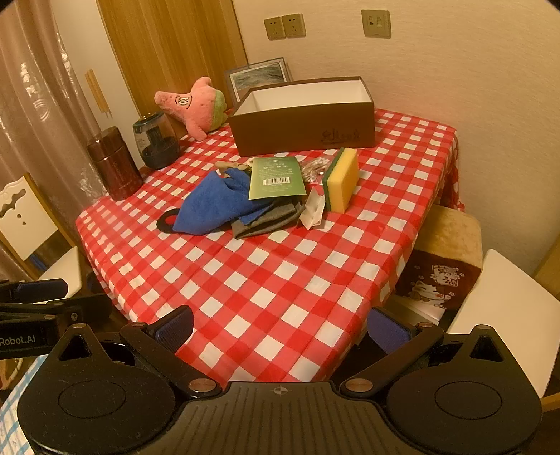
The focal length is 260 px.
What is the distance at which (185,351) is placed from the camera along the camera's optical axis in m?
0.32

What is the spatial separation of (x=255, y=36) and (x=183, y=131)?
1.545 feet

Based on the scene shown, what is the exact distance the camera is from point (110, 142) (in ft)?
1.89

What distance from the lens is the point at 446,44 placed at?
47.5 cm

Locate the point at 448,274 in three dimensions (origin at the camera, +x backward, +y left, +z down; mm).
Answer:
(-604, -453, 119)

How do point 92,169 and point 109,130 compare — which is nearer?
point 109,130

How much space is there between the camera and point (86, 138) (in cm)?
122.6

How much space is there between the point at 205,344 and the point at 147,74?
808mm

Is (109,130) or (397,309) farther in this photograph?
(397,309)

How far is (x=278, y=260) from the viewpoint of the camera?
407 mm

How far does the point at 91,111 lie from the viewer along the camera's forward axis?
1.13m

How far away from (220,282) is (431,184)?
17.03 inches

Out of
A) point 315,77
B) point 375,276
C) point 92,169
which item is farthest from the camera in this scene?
point 92,169

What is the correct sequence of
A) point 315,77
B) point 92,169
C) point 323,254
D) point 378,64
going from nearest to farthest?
point 323,254, point 378,64, point 315,77, point 92,169

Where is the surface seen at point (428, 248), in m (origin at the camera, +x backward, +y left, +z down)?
(-0.603, -0.378, 0.047)

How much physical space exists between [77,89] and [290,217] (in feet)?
4.90

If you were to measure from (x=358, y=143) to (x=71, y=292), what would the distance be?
128.8 centimetres

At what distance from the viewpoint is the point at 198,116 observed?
769mm

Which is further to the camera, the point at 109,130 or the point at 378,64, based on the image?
the point at 378,64

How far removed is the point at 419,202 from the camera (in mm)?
436

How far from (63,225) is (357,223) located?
151.0 centimetres

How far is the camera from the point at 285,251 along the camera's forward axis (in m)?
0.42

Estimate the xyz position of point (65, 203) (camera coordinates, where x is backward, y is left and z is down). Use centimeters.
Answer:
(-123.8, 130.4, -17.0)
